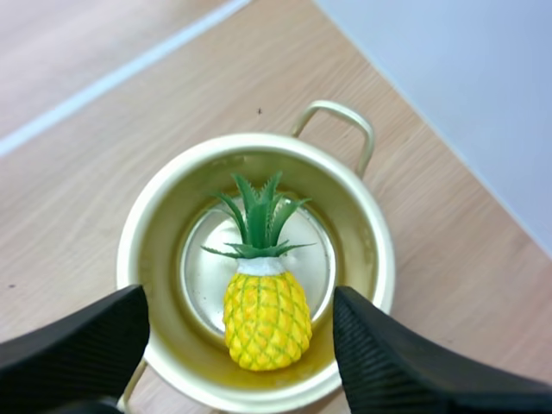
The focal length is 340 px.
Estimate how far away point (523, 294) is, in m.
0.28
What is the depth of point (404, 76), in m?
0.30
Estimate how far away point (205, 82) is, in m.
0.30
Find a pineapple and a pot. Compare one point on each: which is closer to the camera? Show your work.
Pineapple: pixel (267, 314), depth ~ 20.8 cm
Pot: pixel (175, 217), depth ~ 23.2 cm
Depths: 20.8 < 23.2
Answer: pineapple
